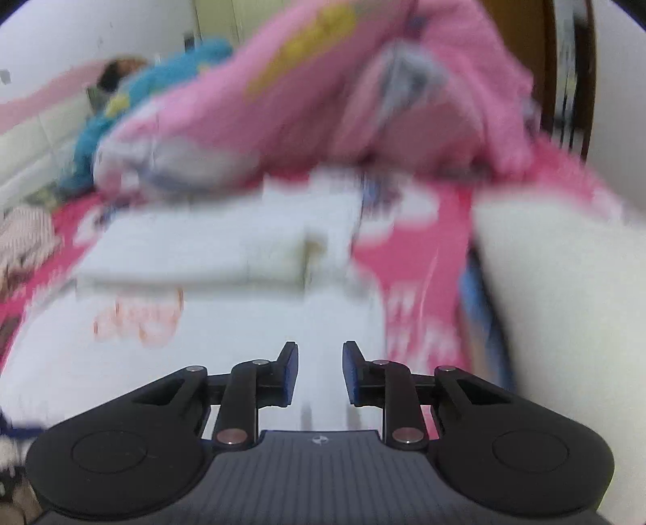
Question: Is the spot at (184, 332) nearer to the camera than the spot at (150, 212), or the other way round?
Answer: spot at (184, 332)

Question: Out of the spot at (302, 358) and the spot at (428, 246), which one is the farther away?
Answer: spot at (428, 246)

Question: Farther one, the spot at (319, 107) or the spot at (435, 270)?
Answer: spot at (319, 107)

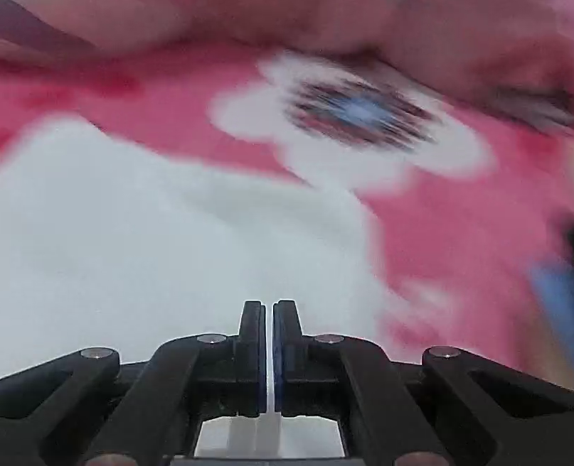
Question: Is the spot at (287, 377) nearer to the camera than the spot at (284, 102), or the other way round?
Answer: spot at (287, 377)

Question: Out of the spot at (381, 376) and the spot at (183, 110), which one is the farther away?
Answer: spot at (183, 110)

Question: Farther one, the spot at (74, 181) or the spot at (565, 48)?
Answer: spot at (565, 48)

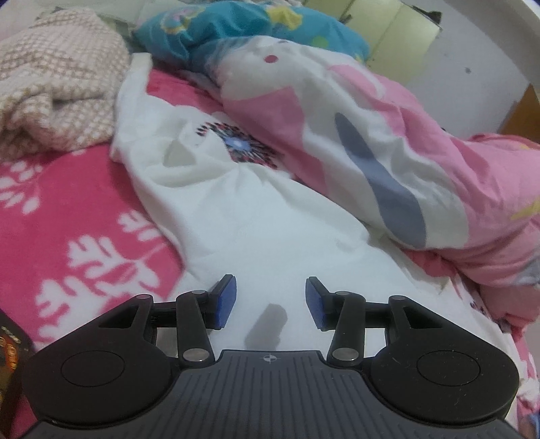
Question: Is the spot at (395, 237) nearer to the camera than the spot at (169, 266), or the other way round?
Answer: spot at (169, 266)

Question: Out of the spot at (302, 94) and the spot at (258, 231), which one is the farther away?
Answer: spot at (302, 94)

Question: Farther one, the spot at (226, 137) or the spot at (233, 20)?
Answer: spot at (233, 20)

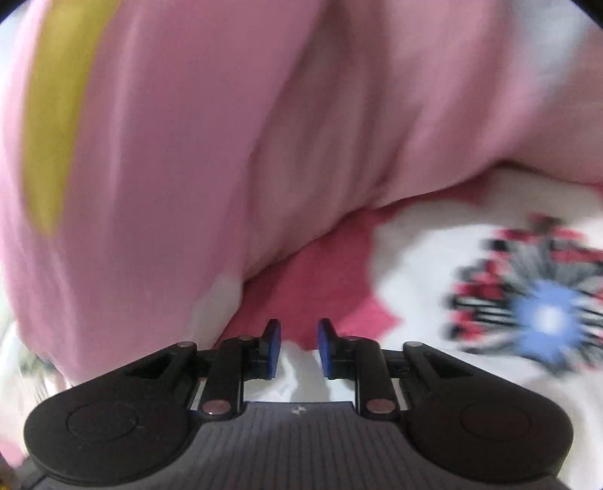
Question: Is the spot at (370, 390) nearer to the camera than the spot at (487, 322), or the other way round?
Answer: spot at (370, 390)

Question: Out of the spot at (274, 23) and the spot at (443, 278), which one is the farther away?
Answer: spot at (443, 278)

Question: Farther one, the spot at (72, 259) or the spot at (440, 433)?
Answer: spot at (72, 259)

